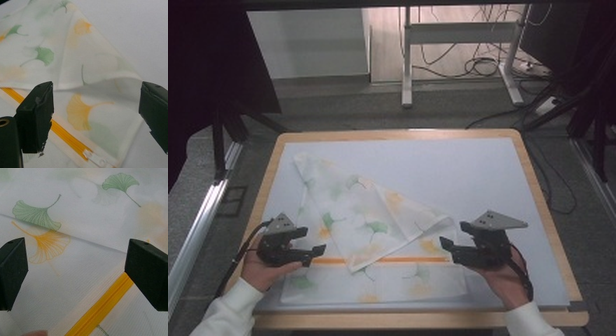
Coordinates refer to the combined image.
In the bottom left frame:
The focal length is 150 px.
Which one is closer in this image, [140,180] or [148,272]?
[148,272]

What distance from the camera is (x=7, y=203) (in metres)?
0.156

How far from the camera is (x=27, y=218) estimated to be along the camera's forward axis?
0.500 ft

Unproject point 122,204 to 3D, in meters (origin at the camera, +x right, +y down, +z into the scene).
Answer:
(0.047, -0.058, 0.192)

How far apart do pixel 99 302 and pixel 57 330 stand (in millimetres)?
40

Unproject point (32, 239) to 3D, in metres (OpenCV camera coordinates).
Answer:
(-0.050, -0.012, 0.142)

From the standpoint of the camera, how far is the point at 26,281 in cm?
12.1

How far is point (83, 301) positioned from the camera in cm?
12.4

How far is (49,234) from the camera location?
0.488 feet

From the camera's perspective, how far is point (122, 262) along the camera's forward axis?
0.495 ft

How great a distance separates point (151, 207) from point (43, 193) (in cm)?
13.4

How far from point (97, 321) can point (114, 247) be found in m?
0.073

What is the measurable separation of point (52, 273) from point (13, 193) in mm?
106

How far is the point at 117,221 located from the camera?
17.6cm

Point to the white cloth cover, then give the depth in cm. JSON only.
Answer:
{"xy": [86, 238], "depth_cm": 15.6}

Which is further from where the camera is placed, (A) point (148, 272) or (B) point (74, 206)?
(B) point (74, 206)

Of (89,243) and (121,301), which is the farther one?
(89,243)

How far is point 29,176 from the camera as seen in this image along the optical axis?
0.183 metres
